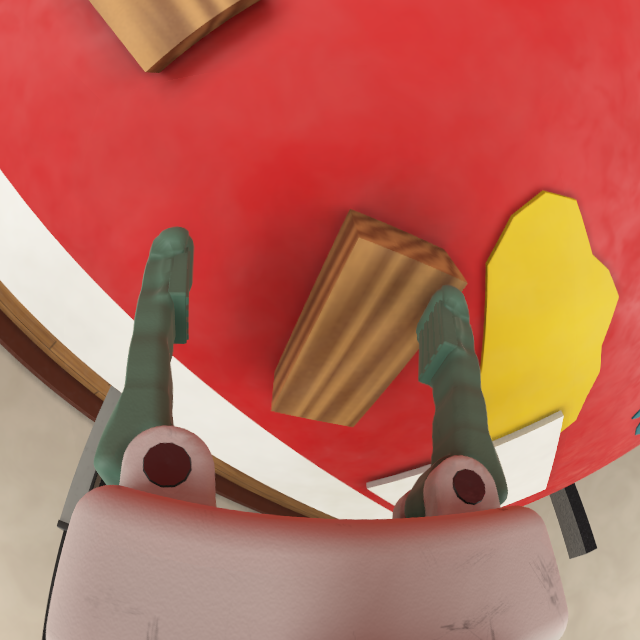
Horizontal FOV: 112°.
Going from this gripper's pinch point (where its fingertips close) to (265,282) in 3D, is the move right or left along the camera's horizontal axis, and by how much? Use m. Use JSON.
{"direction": "left", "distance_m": 0.029}

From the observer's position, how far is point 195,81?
11.3 cm

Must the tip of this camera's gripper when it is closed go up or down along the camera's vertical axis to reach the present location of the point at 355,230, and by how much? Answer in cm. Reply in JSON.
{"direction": "up", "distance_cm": 2.4}

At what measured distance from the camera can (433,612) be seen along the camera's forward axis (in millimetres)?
31

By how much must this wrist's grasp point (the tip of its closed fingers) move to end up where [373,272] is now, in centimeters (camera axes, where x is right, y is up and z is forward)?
(2.6, 0.6, 0.8)

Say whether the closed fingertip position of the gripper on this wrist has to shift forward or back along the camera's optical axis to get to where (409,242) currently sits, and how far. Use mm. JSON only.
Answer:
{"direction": "forward", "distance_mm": 20}

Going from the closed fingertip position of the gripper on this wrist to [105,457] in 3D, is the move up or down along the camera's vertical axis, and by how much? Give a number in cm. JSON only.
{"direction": "down", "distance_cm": 4.2}

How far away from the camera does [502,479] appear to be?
0.222 ft

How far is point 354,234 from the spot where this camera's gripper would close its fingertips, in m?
0.028

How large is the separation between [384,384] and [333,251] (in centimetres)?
8.5

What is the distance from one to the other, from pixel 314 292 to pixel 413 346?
6.2 centimetres

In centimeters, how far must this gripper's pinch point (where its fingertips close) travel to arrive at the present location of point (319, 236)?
4.4

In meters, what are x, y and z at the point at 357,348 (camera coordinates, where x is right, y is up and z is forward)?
(0.020, -0.015, 0.172)

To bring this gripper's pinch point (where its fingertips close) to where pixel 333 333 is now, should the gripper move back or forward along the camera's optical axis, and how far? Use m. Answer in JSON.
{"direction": "forward", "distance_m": 0.030}

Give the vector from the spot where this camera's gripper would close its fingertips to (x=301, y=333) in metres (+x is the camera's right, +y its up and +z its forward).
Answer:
(-0.008, -0.023, 0.049)

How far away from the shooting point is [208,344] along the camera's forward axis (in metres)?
0.216

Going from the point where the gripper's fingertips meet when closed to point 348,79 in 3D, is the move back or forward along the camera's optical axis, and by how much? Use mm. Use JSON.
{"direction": "back", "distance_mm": 18}

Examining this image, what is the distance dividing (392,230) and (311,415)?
12.8 centimetres

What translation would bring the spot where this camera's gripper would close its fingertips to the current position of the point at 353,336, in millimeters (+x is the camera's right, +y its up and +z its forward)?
(19, -24, 32)

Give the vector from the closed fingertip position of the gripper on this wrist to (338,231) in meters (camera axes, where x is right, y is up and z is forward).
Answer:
(0.012, 0.031, 0.032)
